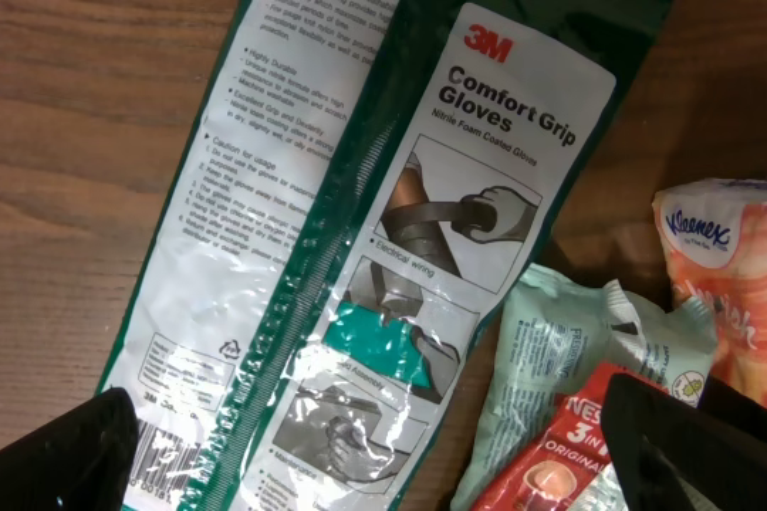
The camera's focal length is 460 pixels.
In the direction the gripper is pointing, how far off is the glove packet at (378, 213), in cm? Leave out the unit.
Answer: 9
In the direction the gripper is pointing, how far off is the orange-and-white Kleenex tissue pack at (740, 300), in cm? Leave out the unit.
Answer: 6
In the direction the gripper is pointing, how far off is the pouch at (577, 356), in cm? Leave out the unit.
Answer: 6
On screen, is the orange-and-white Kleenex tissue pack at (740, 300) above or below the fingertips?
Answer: above
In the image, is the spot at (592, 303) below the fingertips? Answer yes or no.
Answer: no
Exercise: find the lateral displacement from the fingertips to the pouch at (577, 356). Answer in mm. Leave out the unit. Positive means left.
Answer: -79
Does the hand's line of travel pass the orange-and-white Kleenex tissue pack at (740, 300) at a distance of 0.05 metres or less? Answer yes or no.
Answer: no
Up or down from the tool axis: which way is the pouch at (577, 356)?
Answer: down
